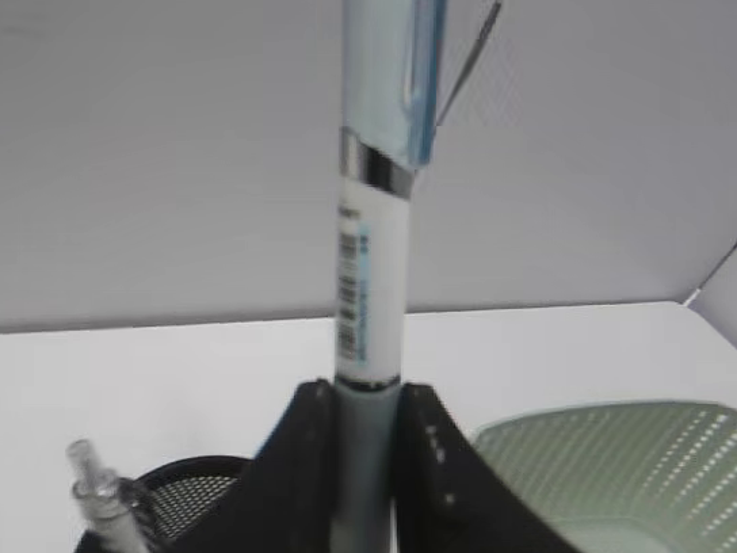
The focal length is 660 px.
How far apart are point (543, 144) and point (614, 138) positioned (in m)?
0.07

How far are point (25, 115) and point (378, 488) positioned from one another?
224mm

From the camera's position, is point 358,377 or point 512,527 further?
point 358,377

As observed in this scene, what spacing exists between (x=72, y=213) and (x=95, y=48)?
0.262 feet

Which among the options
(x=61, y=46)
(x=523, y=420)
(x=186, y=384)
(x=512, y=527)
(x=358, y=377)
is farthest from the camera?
(x=186, y=384)

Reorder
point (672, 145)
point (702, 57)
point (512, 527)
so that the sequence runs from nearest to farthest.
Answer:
point (512, 527) < point (702, 57) < point (672, 145)

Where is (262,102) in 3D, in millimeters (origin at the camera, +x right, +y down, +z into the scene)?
(-50, -81, 308)

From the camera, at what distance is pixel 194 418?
0.32 metres

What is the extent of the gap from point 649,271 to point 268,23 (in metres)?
0.48

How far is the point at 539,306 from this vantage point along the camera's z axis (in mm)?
562

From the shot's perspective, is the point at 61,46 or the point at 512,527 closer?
the point at 512,527

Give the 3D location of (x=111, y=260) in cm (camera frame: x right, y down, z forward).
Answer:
(-12.6, -0.8, 32.6)

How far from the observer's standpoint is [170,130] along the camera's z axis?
29.5 centimetres

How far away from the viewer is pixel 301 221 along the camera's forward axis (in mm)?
374

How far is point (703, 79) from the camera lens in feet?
1.54

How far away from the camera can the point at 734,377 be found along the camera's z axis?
1.862ft

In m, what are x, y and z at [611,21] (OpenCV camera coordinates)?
(0.139, -0.147, 0.385)

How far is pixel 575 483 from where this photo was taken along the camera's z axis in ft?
1.14

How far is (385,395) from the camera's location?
108 millimetres

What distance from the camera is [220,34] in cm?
27.5

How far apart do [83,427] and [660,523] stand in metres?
0.30

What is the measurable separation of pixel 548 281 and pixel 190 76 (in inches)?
14.04

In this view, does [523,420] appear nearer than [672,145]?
Yes
